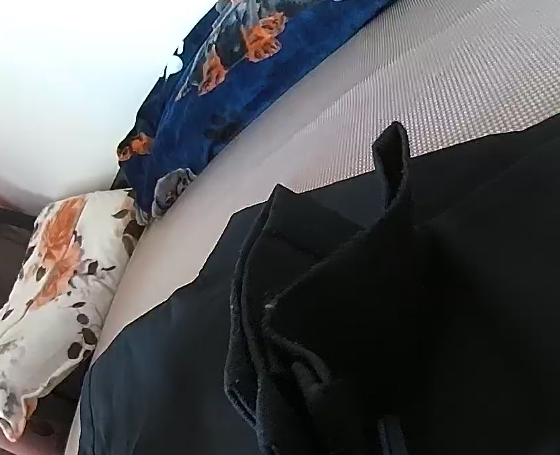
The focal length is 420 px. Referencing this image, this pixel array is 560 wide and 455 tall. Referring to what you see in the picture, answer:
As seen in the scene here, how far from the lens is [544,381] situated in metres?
0.091

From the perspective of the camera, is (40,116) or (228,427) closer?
(228,427)

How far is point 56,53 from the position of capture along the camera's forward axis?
742mm

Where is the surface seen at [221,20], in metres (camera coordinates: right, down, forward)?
(-0.100, -0.329, 0.591)

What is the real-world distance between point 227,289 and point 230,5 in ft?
1.650

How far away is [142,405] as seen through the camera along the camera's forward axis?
29.5 cm

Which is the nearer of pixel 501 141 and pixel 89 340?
pixel 501 141

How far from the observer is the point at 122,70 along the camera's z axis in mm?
769

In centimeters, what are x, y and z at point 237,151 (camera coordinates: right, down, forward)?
(-6.0, -10.6, 56.6)

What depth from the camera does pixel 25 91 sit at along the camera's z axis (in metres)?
0.820

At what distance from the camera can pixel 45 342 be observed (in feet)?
2.115

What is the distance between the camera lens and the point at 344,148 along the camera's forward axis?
0.970ft

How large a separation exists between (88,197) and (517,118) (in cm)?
97.7

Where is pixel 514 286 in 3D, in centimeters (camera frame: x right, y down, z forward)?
(7.3, 1.6, 11.4)

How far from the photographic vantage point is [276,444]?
2.94 inches

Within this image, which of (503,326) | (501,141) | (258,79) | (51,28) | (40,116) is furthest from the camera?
(40,116)

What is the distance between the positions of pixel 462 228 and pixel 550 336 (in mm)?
56

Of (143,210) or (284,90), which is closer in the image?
(284,90)

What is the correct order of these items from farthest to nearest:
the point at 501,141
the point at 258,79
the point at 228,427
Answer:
1. the point at 258,79
2. the point at 228,427
3. the point at 501,141

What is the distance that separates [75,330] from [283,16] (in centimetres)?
62.9

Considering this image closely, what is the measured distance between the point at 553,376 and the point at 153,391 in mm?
275

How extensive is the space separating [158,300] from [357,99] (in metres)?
0.324

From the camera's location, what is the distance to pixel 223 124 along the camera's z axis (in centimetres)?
61.5
